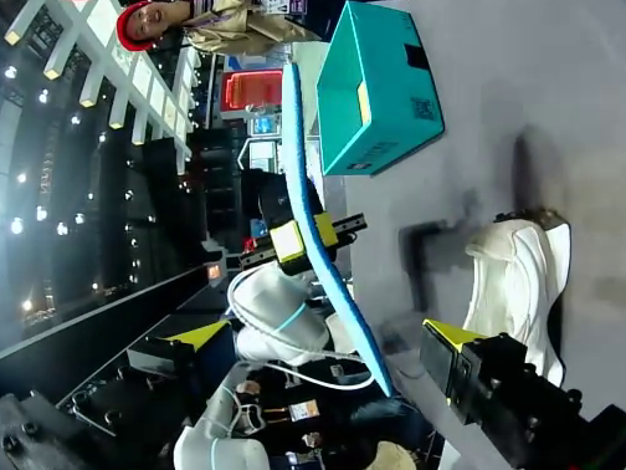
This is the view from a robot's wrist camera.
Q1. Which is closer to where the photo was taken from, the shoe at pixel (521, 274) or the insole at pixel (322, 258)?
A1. The insole

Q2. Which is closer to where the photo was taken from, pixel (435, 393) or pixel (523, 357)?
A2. Pixel (523, 357)

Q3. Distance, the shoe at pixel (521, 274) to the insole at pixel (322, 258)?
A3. 0.18 metres

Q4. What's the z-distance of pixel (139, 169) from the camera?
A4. 6.21 metres

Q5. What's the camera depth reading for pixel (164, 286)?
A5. 7.17 metres

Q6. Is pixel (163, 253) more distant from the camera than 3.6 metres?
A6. Yes

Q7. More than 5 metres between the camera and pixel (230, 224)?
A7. Yes

